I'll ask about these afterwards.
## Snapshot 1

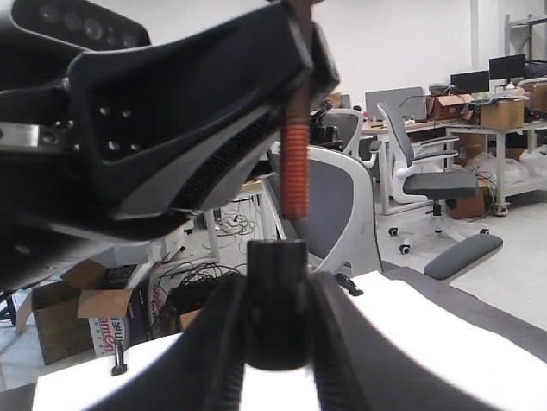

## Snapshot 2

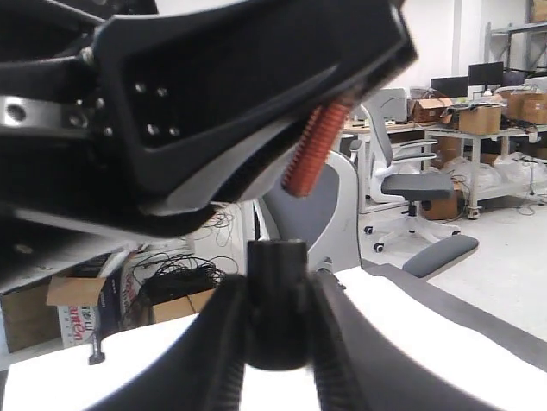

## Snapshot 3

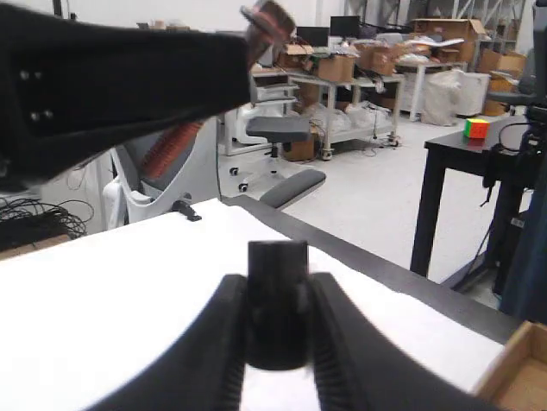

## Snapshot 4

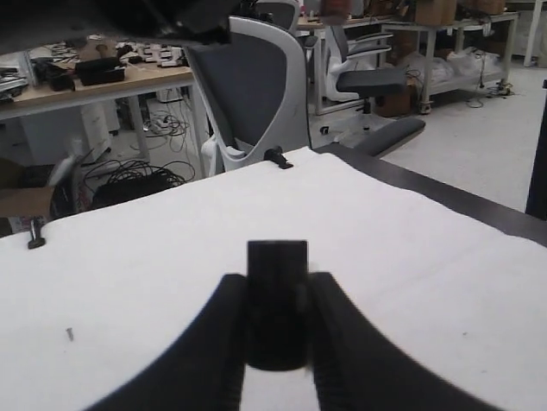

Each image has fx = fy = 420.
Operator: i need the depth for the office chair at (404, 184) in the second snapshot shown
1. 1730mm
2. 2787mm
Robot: 2
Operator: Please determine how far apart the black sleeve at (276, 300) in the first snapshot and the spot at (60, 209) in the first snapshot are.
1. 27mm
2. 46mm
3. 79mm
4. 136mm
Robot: 3
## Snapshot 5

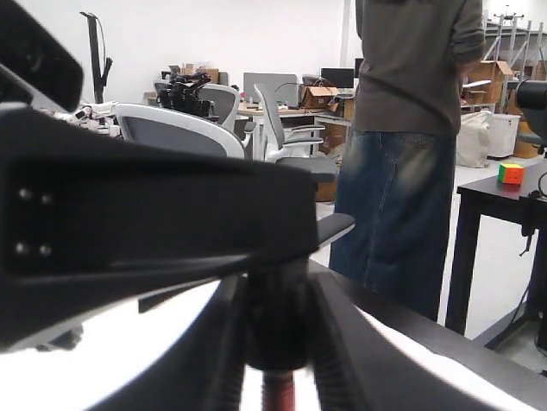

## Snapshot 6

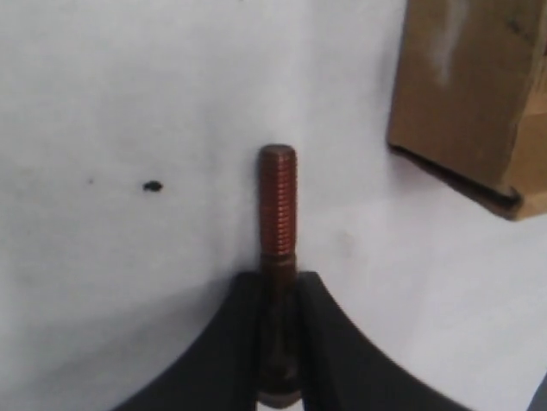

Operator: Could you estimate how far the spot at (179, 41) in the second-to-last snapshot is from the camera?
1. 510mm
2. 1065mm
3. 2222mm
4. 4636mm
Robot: 4
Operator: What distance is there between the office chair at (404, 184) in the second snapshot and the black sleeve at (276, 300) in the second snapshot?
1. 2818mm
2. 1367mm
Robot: 1
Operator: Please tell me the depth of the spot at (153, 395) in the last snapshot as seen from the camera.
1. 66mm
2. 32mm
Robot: 1
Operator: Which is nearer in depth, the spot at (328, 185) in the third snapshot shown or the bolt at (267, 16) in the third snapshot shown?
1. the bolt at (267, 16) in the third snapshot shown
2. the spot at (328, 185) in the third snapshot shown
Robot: 1
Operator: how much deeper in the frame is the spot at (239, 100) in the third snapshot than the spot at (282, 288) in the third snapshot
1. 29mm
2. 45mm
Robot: 1
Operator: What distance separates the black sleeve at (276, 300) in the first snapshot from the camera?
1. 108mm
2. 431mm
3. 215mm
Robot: 1
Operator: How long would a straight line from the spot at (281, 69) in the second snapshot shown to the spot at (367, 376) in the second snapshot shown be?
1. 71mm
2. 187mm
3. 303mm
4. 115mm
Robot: 1
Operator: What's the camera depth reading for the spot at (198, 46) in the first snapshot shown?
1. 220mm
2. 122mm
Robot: 2
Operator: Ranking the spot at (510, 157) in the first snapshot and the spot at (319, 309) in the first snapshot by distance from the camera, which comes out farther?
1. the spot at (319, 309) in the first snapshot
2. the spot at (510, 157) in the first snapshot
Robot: 2
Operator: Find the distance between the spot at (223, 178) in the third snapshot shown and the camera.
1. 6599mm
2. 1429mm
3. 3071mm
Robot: 3
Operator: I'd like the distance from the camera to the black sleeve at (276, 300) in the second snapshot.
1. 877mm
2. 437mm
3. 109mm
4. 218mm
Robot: 3
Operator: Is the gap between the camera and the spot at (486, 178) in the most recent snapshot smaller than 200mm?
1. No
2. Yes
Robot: 2
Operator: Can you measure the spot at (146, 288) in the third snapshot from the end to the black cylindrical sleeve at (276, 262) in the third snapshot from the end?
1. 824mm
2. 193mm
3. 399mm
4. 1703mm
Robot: 3
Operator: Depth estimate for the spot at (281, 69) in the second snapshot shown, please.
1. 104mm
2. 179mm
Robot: 1
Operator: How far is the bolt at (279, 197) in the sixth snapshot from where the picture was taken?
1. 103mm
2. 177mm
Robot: 1
